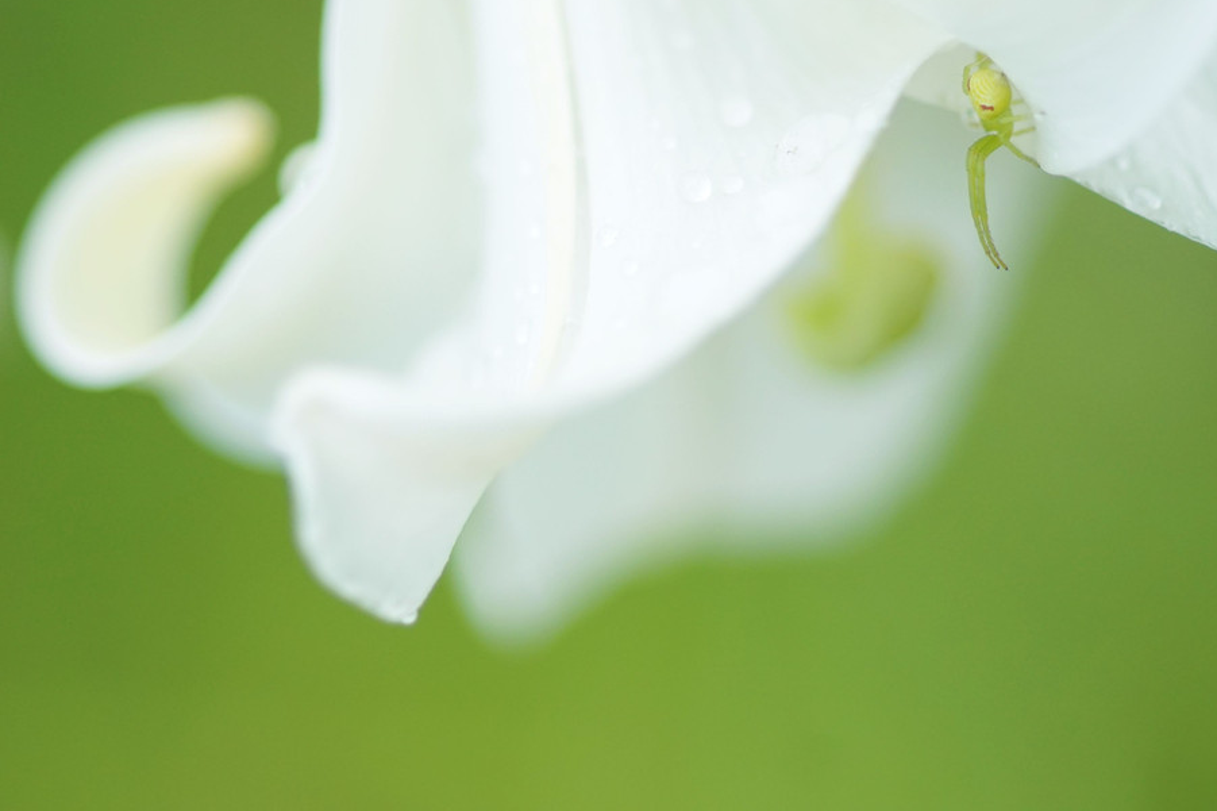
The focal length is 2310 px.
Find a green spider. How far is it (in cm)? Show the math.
Location: (1001, 133)
Edge pixels: (989, 58), (994, 265)
Size in pixels = sqrt((994 - 989)**2 + (265 - 58)**2) = 207 px
Physical size ~ 1.3 cm
Distance = focal length * physical size / size in pixels = 2310 * 1.3 / 207 = 14.5 cm
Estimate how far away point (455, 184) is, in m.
0.17
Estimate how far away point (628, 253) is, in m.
0.14
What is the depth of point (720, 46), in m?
0.15
